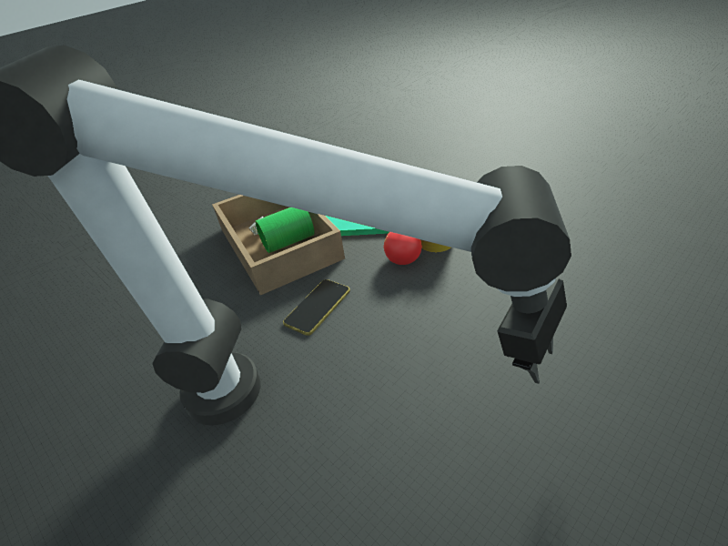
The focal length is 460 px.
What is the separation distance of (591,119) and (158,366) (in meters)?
1.38

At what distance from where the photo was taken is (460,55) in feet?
6.70

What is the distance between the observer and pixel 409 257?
0.95 meters

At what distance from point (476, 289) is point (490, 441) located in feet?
1.05

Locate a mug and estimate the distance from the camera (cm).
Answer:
(284, 228), 102.4 cm

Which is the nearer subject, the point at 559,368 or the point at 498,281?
the point at 498,281

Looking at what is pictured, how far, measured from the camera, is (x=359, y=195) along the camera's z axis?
0.46 meters

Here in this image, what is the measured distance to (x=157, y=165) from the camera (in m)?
0.46

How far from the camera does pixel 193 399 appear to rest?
734mm

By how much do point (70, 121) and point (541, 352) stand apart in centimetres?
56.2

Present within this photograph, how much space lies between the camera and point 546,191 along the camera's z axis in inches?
19.24

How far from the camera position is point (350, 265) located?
39.55 inches

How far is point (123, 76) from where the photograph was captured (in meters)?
2.42

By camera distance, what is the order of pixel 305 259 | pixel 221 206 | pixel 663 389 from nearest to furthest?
pixel 663 389, pixel 305 259, pixel 221 206

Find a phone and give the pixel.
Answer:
(316, 307)

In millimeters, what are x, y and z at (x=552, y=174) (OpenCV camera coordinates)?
(488, -255, 1197)

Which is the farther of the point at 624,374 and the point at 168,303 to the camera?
the point at 624,374

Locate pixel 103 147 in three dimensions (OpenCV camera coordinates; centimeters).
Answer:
(-25.6, -12.3, 45.5)

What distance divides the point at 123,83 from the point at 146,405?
211.7cm
